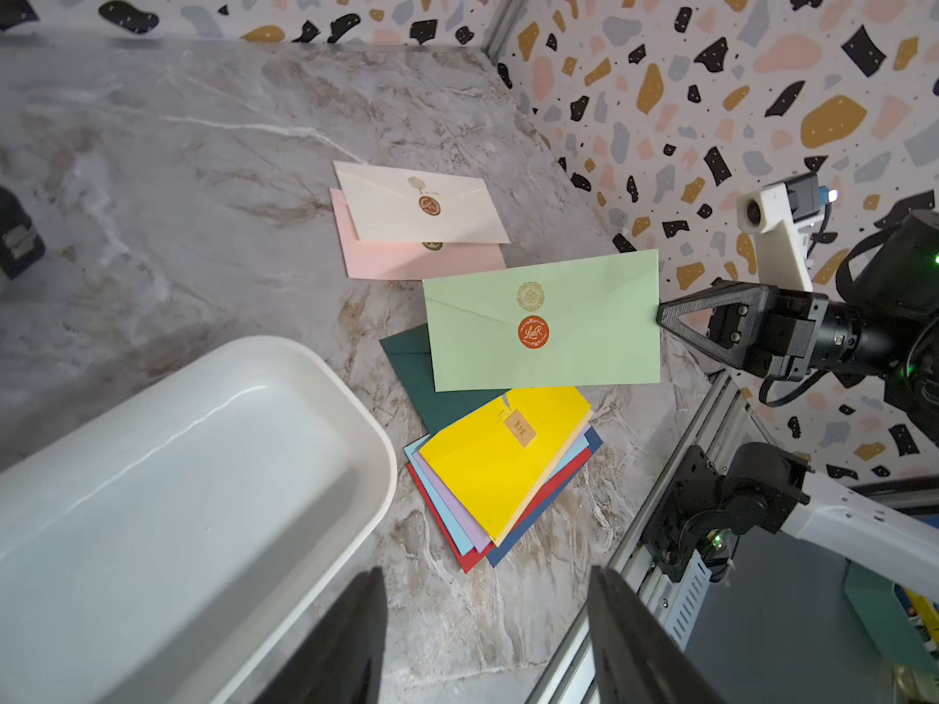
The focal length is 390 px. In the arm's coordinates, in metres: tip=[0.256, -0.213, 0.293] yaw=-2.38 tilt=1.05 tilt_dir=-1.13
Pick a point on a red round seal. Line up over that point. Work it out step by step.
Red round seal: pixel (533, 326)
Where the gripper would land: (319, 594)
Offset right in the picture ≈ 0.117 m
Offset up in the picture ≈ 0.188 m
Picture right, in the arm's axes = (cos(yaw), sin(yaw)) = (cos(-2.38), sin(-2.38)) = (-0.724, -0.690)
Picture up, in the arm's axes = (-sin(yaw), cos(yaw)) = (0.690, -0.724)
Move = offset right * picture right + offset up * picture up = 0.117 * (-0.724, -0.690) + 0.188 * (0.690, -0.724) = (0.045, -0.217) m
New position = tip + move = (0.256, -0.213) + (0.045, -0.217) = (0.301, -0.430) m
Length of the move = sqrt(0.045^2 + (-0.217)^2) = 0.222 m
Lined up already (within 0.02 m)? 0.222 >= 0.02, so no
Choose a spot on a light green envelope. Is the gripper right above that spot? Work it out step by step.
Light green envelope: pixel (595, 306)
Where the gripper would land: (319, 594)
Offset right in the picture ≈ 0.156 m
Offset up in the picture ≈ 0.197 m
Picture right, in the arm's axes = (cos(yaw), sin(yaw)) = (cos(-2.38), sin(-2.38)) = (-0.724, -0.690)
Picture up, in the arm's axes = (-sin(yaw), cos(yaw)) = (0.690, -0.724)
Move = offset right * picture right + offset up * picture up = 0.156 * (-0.724, -0.690) + 0.197 * (0.690, -0.724) = (0.023, -0.250) m
New position = tip + move = (0.256, -0.213) + (0.023, -0.250) = (0.279, -0.463) m
Length of the move = sqrt(0.023^2 + (-0.250)^2) = 0.251 m
Lined up (within 0.02 m)? 0.251 >= 0.02, so no
